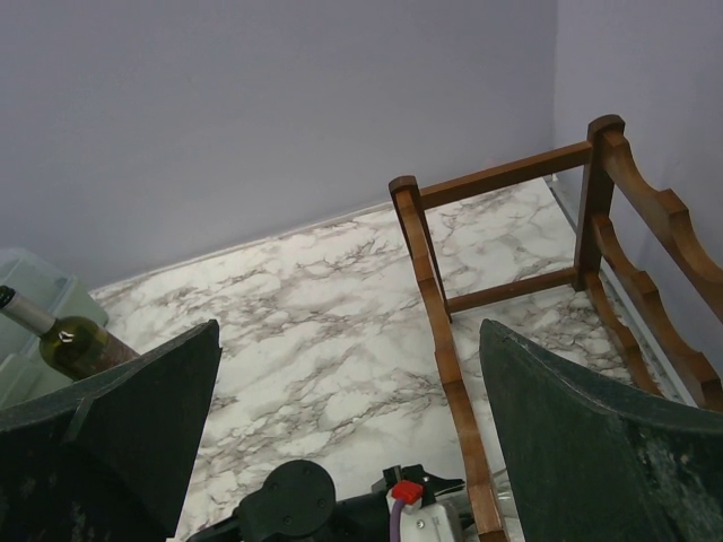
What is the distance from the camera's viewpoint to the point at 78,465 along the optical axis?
77 millimetres

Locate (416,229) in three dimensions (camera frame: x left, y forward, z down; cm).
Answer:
(-5.0, 43.2, -4.3)

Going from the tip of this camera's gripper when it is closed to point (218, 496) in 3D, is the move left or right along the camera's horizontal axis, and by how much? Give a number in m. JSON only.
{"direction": "left", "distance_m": 0.188}

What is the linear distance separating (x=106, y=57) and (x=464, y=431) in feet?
2.21

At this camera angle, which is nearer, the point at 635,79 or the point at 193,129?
the point at 635,79

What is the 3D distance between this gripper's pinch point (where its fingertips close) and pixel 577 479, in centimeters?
8.5

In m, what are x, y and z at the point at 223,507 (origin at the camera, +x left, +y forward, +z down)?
(0.185, 0.571, 0.304)

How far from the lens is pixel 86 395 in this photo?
0.09 m

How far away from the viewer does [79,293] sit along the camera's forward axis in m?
0.79

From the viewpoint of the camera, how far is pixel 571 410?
0.08 meters

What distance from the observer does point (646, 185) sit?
1.241 ft

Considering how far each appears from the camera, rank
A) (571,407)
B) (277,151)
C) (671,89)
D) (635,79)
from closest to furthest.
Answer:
(571,407)
(671,89)
(635,79)
(277,151)

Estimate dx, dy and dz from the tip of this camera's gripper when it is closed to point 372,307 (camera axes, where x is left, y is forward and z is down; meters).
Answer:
(-0.017, 0.554, 0.033)

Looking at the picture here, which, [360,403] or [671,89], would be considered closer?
[671,89]

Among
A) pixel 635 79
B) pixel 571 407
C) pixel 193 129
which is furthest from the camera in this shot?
pixel 193 129

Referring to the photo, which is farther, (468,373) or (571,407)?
(468,373)

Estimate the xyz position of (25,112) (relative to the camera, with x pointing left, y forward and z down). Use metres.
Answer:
(0.511, 0.658, -0.244)

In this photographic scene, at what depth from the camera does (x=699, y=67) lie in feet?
1.27

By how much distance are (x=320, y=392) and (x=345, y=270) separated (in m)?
0.22

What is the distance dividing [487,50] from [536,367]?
2.247 feet

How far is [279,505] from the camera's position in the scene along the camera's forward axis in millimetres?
330

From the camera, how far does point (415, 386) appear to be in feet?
1.97

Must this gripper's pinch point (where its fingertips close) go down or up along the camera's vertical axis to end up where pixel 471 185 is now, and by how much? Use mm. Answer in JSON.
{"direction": "up", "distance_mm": 109}

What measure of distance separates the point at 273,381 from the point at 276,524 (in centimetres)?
35.8

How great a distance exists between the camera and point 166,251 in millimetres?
895

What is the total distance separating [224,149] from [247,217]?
0.15 m

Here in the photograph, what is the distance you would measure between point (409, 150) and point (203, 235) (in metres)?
0.43
